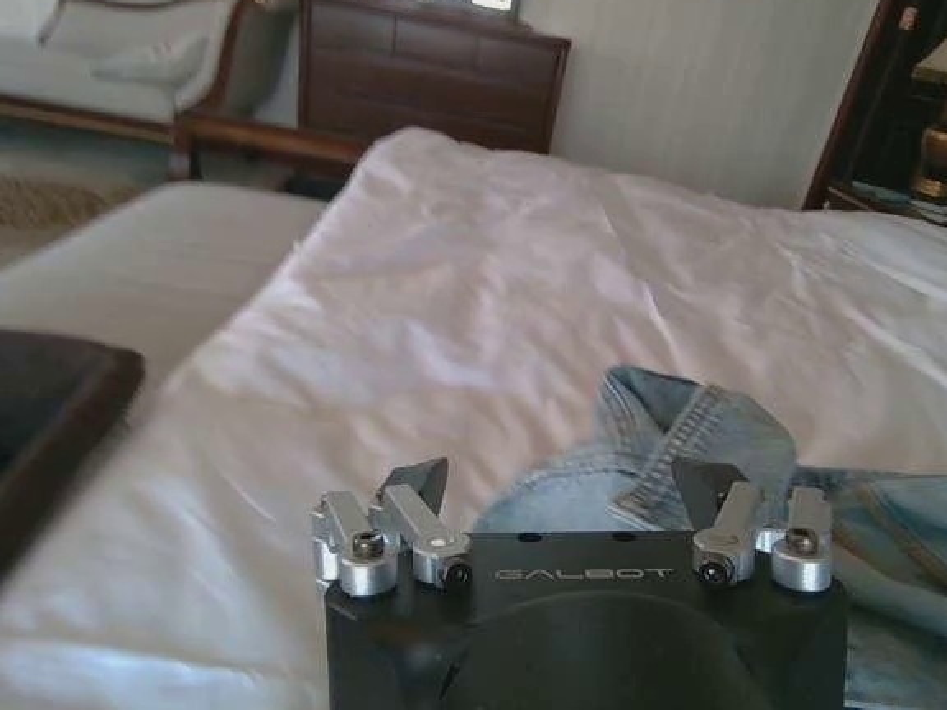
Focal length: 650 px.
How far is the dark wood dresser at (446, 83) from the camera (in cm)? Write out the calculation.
True size: about 113.7 cm
Edge pixels: (301, 56), (558, 105)
Size in the image = sqrt((558 - 301)^2 + (105 - 56)^2) = 262 px
Depth = focal length * true size / size in the image = 650 * 113.7 / 262 = 282.1 cm
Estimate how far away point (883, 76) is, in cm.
329.6
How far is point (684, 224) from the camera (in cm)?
127.6
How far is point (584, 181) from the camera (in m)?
1.395
